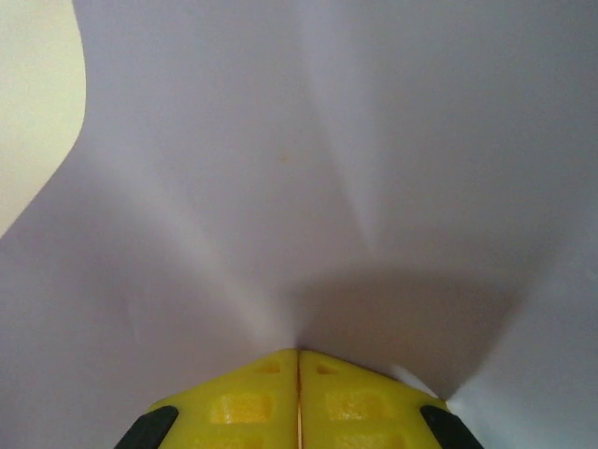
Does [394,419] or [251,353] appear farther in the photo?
[251,353]

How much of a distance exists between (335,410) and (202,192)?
0.057 meters

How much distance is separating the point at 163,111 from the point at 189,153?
11mm

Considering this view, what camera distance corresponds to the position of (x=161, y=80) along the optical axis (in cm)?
8.1

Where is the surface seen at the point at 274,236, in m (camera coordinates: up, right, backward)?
(-0.002, -0.005, -0.081)

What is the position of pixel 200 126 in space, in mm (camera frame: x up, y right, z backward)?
(22, -21, -80)

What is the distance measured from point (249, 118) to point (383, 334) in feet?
0.165

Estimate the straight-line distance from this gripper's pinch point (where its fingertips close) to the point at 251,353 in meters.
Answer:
0.021

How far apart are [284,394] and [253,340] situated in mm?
39

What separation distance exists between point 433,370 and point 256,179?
0.051 meters

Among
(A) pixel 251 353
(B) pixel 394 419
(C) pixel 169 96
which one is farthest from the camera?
(A) pixel 251 353

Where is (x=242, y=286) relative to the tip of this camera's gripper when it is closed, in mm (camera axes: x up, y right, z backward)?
(20, -16, -4)

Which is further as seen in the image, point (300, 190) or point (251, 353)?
point (251, 353)

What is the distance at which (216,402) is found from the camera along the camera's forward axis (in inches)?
2.61

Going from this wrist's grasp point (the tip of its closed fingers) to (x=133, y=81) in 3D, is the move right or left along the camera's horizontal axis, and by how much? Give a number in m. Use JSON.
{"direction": "left", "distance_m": 0.040}

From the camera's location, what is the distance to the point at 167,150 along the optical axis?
3.57 inches

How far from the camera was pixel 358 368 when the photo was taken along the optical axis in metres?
0.078

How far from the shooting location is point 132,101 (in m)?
0.090

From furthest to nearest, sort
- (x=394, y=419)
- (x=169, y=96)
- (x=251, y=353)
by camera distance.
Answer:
(x=251, y=353)
(x=169, y=96)
(x=394, y=419)

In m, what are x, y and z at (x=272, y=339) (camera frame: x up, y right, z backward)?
(-0.030, -0.007, -0.099)

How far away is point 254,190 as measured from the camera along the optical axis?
0.257 ft

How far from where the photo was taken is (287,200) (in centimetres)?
7.4

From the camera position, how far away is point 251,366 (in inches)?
3.15

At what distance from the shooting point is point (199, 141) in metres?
0.082

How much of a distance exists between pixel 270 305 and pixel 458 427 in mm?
50

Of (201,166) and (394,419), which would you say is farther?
(201,166)
